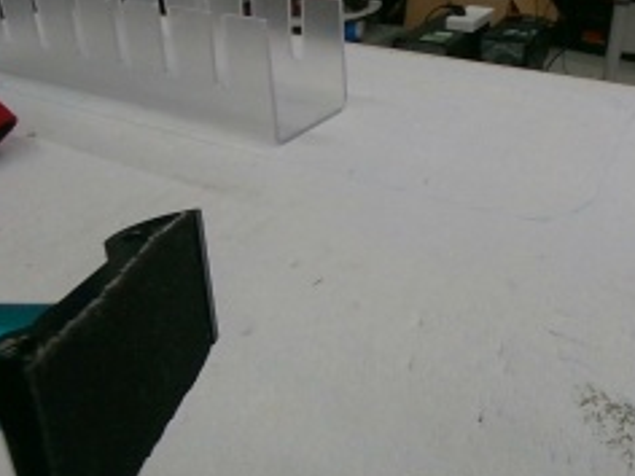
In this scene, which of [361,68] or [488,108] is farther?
[361,68]

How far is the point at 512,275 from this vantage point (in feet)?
0.68

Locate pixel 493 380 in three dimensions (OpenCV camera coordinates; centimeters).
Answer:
(5.2, 4.2, 16.8)

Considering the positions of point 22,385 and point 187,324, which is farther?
point 187,324

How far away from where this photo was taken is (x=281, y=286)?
217mm

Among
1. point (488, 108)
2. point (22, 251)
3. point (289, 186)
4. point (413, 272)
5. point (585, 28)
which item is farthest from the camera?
point (585, 28)

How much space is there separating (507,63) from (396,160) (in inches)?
61.51

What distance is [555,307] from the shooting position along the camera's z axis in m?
0.19

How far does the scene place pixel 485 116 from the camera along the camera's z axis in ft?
1.10

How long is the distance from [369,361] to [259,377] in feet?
0.11

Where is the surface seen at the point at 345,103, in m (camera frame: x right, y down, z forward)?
(0.018, -0.083, 0.360)

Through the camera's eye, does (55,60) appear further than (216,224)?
Yes

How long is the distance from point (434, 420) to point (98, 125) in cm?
28.1

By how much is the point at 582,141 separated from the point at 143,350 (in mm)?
286

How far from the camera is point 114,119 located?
36.6 centimetres

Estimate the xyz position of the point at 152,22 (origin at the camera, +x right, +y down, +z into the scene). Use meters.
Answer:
(-0.088, -0.117, 0.330)

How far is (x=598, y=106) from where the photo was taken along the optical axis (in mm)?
340

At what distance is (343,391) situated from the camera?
0.17 m

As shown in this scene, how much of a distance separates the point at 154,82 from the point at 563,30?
276.5 cm

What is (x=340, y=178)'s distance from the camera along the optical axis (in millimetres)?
283

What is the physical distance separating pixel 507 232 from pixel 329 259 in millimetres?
73

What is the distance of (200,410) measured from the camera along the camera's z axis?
0.568ft

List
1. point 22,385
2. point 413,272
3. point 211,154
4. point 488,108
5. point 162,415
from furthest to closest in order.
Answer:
point 488,108 → point 211,154 → point 413,272 → point 162,415 → point 22,385
